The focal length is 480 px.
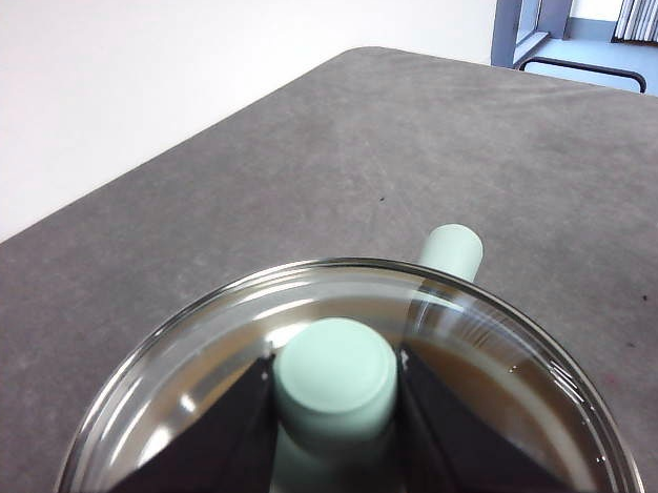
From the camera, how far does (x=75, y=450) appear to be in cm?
14.0

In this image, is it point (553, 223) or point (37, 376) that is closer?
point (37, 376)

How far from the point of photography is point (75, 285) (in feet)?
1.413

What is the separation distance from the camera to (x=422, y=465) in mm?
98

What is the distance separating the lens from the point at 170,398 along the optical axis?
15.7 centimetres

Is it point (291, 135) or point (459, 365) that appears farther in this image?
point (291, 135)

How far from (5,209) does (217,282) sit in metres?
0.241

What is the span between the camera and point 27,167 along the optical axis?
48.4 cm

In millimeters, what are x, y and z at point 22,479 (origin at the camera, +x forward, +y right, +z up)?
(300, -192, -146)

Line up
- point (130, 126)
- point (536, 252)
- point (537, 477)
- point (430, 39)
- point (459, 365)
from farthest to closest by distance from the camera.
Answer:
point (430, 39), point (130, 126), point (536, 252), point (459, 365), point (537, 477)

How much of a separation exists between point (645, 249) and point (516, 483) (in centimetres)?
41.0

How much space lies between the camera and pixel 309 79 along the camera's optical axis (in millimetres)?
738

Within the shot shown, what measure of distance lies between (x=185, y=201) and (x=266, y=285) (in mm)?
367

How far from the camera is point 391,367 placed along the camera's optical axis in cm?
10.4

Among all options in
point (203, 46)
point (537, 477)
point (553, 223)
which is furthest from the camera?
point (203, 46)

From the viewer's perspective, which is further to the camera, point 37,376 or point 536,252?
point 536,252

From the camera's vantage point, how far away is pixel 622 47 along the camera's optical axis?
264.0 cm

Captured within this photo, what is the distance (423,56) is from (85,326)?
2.079 ft

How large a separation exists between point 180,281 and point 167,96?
0.884 ft

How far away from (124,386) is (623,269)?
1.274 feet

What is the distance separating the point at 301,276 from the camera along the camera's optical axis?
180 mm

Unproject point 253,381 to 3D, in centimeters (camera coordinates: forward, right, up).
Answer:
(10.8, -1.7, -3.0)

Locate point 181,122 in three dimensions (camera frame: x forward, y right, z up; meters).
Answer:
(0.608, -0.186, 0.157)
